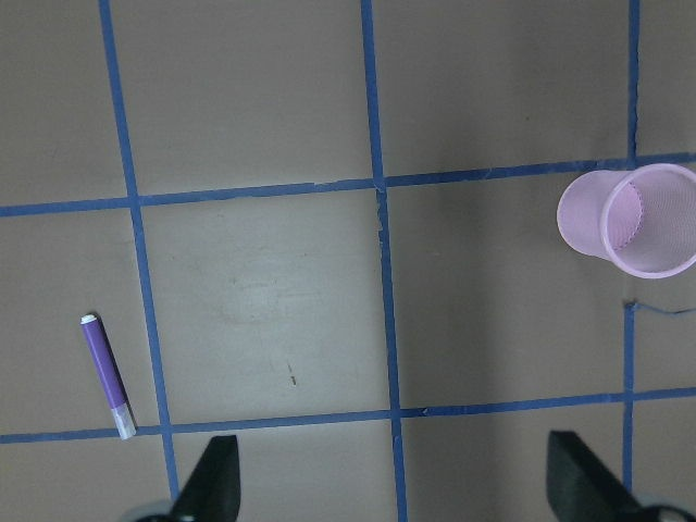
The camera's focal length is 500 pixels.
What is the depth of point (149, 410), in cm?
52.6
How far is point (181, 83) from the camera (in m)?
0.47
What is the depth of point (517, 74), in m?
0.47
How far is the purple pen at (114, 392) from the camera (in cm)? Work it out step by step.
Actual size ≈ 13.3 cm
Edges: (88, 314), (130, 436)
Size in the image = √((130 - 88)² + (436 - 314)²) = 129 px
Distance = focal length × actual size / size in the image = 500 × 13.3 / 129 = 51.6 cm
